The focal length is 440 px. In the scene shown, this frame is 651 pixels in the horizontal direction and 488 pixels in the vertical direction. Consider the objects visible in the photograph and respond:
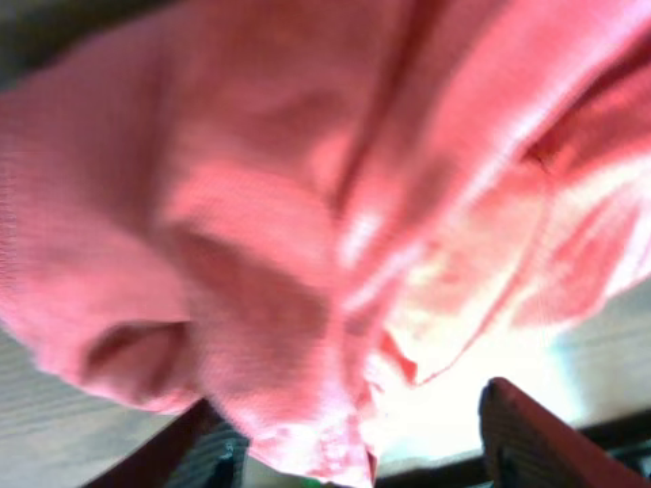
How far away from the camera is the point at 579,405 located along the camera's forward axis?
29.4cm

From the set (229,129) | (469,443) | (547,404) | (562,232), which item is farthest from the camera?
(469,443)

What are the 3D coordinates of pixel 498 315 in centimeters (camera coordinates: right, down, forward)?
(6.4, 2.6, 15.8)

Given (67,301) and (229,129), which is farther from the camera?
(67,301)

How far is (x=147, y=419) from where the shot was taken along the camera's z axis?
0.244 metres

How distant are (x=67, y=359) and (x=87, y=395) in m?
0.105

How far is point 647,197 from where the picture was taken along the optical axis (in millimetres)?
133

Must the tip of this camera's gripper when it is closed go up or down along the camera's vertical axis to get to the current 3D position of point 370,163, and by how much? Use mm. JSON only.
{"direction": "up", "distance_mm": 52}

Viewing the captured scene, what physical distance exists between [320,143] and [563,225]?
0.088 m

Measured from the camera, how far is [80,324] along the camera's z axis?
0.123 m

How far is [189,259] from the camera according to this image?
9.4 centimetres

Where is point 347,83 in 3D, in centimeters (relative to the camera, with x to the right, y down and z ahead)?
(0.5, -3.4, 9.3)

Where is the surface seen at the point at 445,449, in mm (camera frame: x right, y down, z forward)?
(89, 152, 318)

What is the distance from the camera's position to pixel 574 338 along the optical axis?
0.231m

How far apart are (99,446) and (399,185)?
249mm

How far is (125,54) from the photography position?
0.321 ft

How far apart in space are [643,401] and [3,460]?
16.26 inches

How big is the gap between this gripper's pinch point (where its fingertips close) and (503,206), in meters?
0.074

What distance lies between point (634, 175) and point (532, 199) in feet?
0.102

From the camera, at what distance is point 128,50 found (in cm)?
9.8

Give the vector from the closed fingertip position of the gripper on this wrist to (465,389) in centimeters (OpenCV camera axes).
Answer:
(7.7, 5.4, 16.4)

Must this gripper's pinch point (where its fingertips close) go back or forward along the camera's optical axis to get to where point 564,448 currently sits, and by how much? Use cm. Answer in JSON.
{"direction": "back", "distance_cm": 3.6}

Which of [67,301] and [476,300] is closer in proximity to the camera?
[67,301]

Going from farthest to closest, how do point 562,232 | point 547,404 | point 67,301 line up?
point 547,404, point 562,232, point 67,301

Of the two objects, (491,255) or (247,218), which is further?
(491,255)

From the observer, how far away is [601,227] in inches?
5.45

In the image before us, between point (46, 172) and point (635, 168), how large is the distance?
0.501 ft
